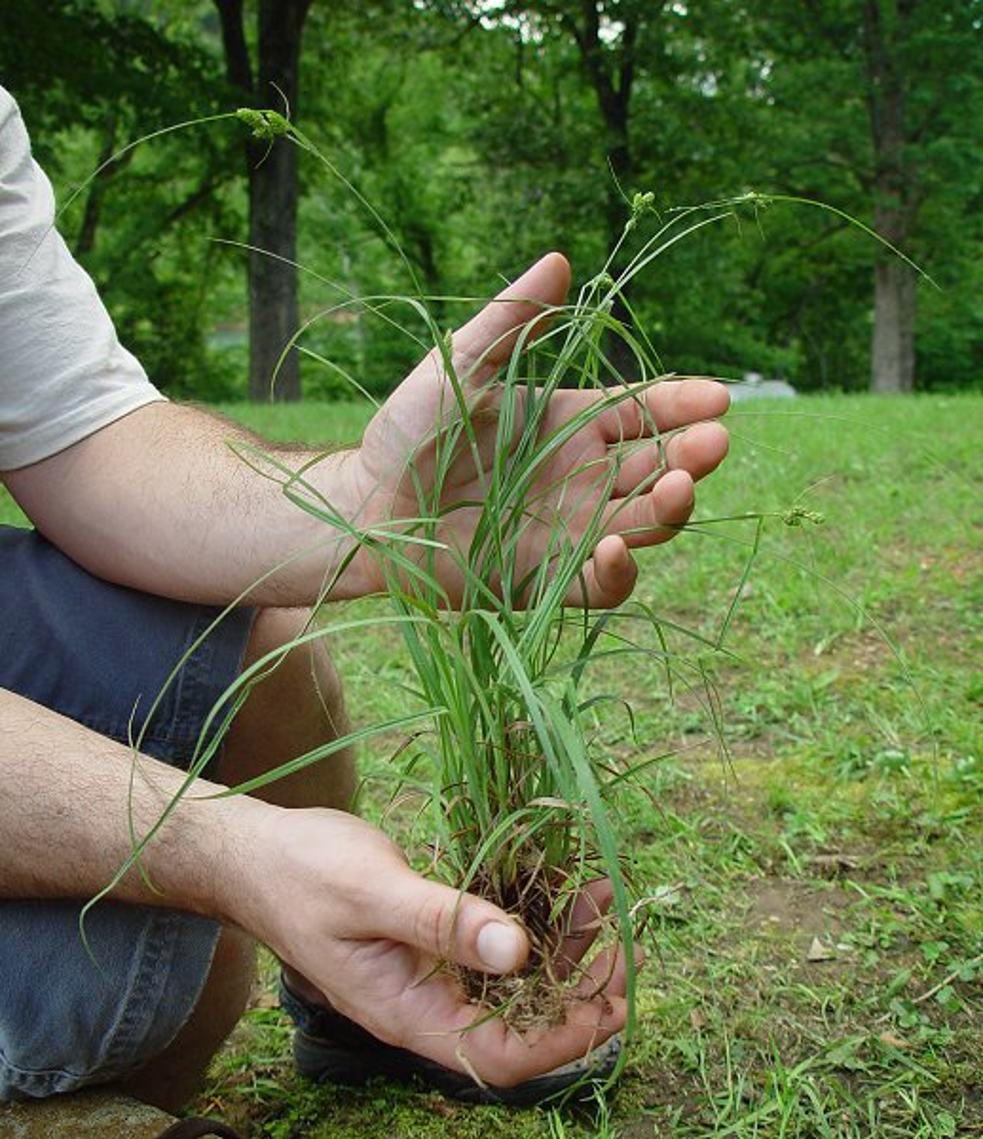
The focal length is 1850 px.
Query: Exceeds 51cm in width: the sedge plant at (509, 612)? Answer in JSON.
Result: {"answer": false}
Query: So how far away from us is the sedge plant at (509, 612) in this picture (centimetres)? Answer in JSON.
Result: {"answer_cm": 94.1}
